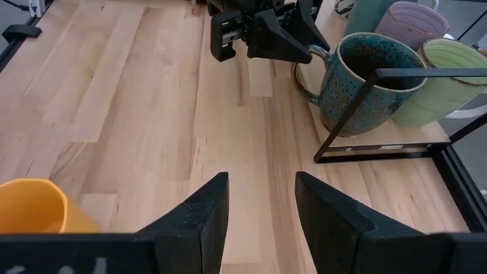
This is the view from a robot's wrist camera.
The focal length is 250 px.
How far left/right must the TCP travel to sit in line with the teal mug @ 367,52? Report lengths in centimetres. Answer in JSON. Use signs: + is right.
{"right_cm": 15.0}
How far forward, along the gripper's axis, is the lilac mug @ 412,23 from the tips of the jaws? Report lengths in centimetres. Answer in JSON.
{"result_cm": 29.2}
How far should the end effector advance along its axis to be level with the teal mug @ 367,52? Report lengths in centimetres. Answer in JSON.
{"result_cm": 23.7}
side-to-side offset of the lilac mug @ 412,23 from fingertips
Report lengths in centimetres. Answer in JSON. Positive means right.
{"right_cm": 23.4}
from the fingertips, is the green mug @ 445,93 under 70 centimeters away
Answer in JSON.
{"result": true}
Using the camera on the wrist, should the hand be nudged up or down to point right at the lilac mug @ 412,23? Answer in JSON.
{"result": "up"}
